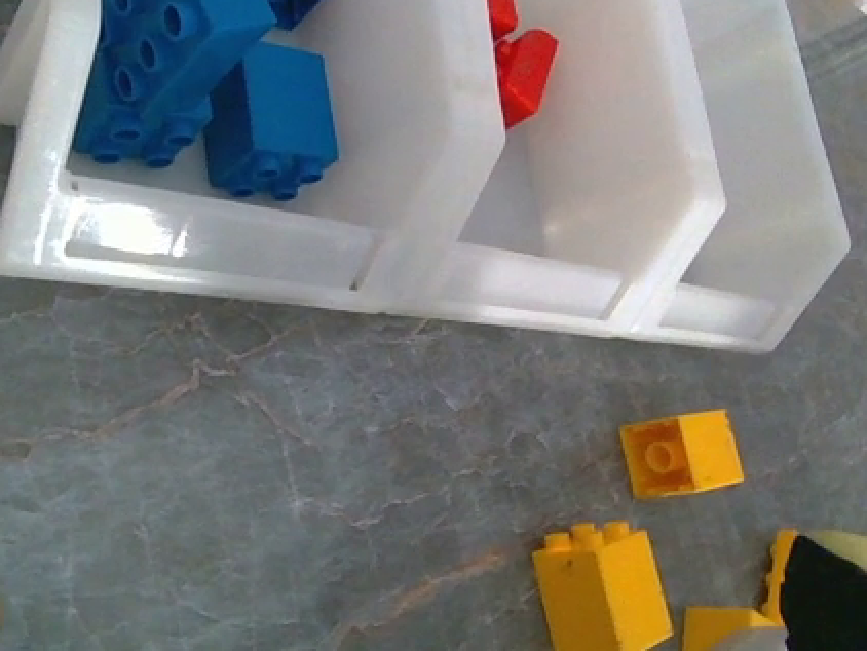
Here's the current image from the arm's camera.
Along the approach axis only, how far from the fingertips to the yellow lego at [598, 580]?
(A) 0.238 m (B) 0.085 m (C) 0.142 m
(C)
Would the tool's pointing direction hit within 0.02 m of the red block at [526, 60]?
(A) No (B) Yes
(A)
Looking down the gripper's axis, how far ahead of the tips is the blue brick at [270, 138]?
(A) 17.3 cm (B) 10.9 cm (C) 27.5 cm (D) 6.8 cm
(A)
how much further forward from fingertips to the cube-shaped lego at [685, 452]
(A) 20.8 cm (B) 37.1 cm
(A)
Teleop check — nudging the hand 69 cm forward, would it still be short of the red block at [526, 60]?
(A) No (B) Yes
(A)
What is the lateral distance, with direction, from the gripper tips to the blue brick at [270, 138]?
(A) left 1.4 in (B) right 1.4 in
(A)
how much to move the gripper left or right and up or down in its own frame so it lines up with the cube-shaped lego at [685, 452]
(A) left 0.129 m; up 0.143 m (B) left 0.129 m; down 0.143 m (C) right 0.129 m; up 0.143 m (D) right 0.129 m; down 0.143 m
(D)
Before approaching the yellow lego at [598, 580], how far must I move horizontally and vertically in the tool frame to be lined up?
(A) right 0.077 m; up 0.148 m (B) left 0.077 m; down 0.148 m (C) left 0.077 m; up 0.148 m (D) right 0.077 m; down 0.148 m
(D)
